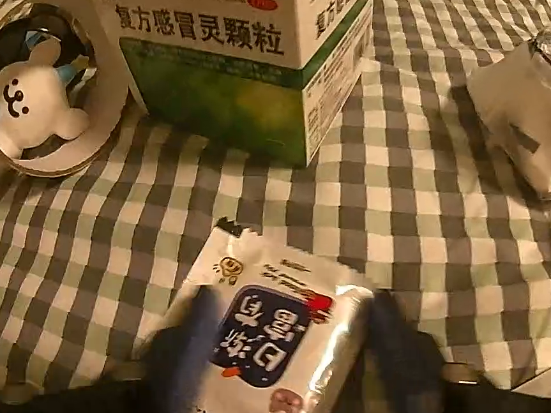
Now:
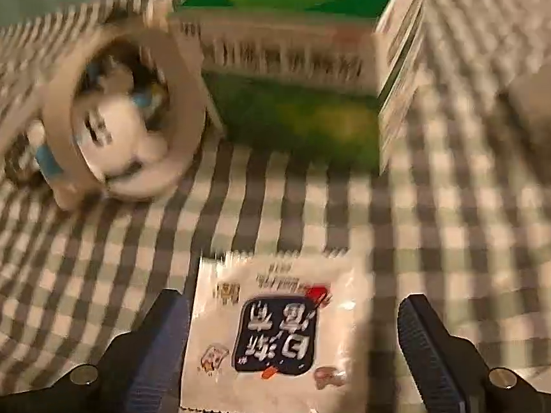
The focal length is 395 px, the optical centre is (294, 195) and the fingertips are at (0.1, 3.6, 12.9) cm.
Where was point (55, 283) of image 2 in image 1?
out of view
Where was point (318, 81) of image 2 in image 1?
[234, 53]
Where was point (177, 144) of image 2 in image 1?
[99, 122]
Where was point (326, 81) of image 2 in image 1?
[243, 53]
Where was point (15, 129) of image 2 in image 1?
out of view
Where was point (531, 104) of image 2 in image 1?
[489, 98]
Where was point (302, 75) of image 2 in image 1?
[216, 45]
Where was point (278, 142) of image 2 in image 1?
[198, 124]
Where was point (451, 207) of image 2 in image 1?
[386, 211]
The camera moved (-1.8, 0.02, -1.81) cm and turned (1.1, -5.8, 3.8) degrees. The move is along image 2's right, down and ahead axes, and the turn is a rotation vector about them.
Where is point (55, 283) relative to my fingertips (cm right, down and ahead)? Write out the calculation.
In image 1: out of view, so can't triangulate
Depth by eye ≈ 15.9 cm
Right of the camera ≈ -11.3 cm
Down from the camera ≈ 4.2 cm
From the fingertips = (right, down, depth) − fingertips = (-11.3, 4.2, 15.9) − (0.1, 3.6, 12.9) = (-11.4, 0.6, 3.0) cm
Between the fingers? no
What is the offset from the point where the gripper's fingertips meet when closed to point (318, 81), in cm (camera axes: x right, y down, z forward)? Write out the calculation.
In image 1: (234, 53)
Lens distortion: too large to triangulate
Depth by eye ≈ 13.6 cm
Right of the camera = (x − centre x) × depth / focal length = (318 − 294) × 13.6 / 395 = 0.8 cm
Down from the camera = (y − centre y) × depth / focal length = (81 − 195) × 13.6 / 395 = -3.9 cm
From the fingertips = (right, down, depth) − fingertips = (0.8, -3.9, 13.6) − (0.1, 3.6, 12.9) = (0.7, -7.5, 0.7) cm
Between the fingers? no
